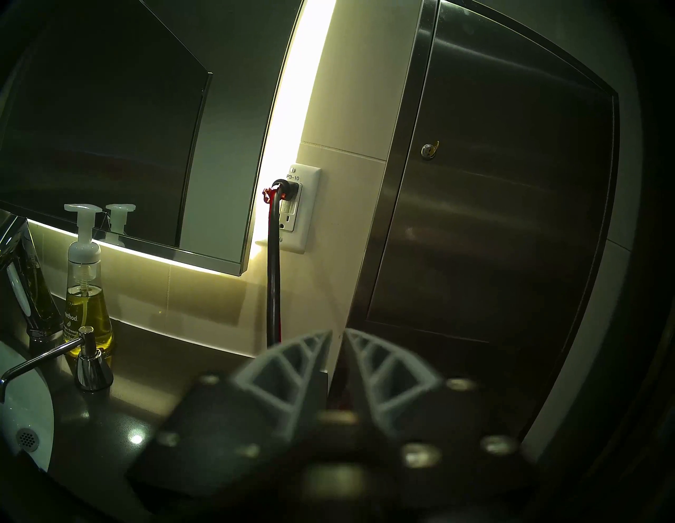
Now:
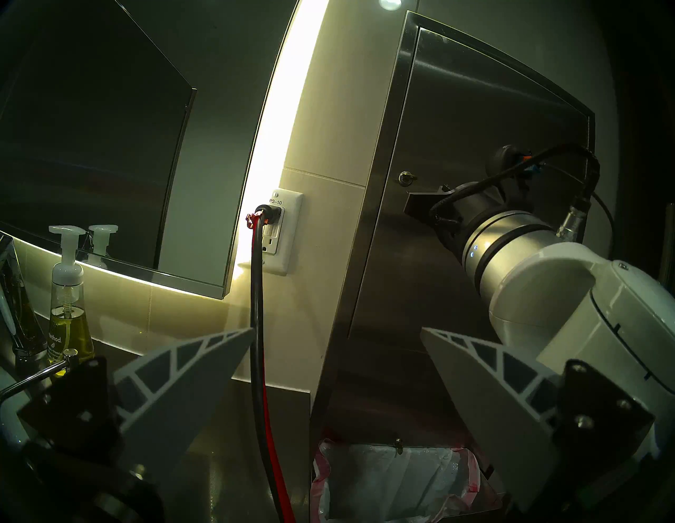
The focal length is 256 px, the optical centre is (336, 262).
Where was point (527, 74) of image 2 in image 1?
[549, 50]
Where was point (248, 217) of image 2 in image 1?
[265, 192]
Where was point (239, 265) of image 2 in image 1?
[256, 242]
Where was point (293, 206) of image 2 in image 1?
[311, 181]
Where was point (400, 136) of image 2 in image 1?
[422, 109]
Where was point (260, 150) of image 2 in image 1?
[277, 125]
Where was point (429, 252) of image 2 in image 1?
[452, 230]
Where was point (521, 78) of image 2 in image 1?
[544, 53]
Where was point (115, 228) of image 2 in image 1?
[133, 207]
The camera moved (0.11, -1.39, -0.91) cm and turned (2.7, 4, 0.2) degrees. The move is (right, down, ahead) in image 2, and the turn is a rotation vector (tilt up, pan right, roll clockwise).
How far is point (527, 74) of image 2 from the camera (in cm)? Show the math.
In image 1: (549, 50)
Lens distortion: too large to triangulate
Estimated depth ≈ 36.5 cm
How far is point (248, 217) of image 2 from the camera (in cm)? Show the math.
In image 1: (265, 192)
Lens distortion: small
Corrected for the turn = (265, 192) rotated by (-2.7, -4, -0.2) degrees = (246, 204)
Shift in y = 204 - 217 = -13 px
Pixels from centre = 204 - 262 = -58 px
Depth = (focal length * move down - pixels from centre * move ahead) / shift = (256 * (-1.39) - (-58) * (-0.91)) / (-13) = (-355.84 - 52.78) / (-13) = -408.62 / (-13) = 31.4 cm
